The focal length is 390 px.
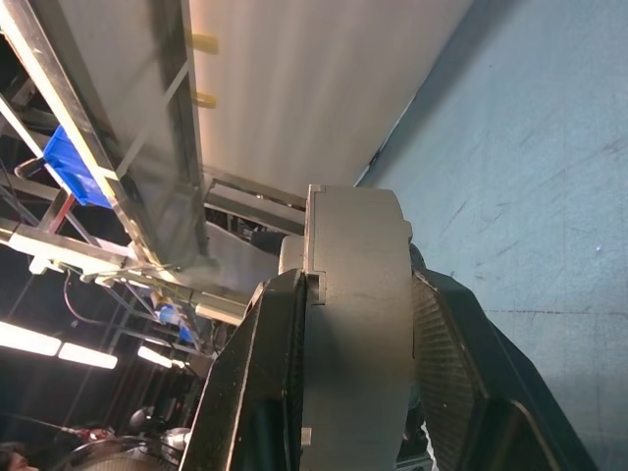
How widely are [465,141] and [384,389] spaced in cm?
39.4

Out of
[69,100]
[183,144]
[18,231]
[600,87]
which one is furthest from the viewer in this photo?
[18,231]

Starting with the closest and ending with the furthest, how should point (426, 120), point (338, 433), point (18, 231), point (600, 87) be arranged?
point (338, 433)
point (600, 87)
point (426, 120)
point (18, 231)

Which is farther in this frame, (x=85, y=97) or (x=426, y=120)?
(x=426, y=120)

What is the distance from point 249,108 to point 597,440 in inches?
31.26

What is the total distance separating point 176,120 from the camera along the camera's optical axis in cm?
74.0

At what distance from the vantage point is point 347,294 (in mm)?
90

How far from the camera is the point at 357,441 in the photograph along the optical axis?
0.292ft

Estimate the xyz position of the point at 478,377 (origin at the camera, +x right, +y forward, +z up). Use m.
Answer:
(0.027, 0.062, -0.023)

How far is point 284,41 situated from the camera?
0.684 m

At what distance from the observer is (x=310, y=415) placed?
0.086 m

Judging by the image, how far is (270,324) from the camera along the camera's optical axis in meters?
0.072

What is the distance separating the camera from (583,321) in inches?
8.04

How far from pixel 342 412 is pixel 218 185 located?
1.059 metres

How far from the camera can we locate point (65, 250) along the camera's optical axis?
935 mm

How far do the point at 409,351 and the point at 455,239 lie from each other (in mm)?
308

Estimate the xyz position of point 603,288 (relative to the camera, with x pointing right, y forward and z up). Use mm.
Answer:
(154, 200, -27)

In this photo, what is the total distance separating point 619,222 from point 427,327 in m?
0.191

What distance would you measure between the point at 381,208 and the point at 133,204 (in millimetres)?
669

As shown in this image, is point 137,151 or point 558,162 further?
point 137,151

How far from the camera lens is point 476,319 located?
7.2cm

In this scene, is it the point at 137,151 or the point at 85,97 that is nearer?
the point at 85,97

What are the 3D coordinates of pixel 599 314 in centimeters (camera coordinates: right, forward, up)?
(14.9, 19.7, -4.0)
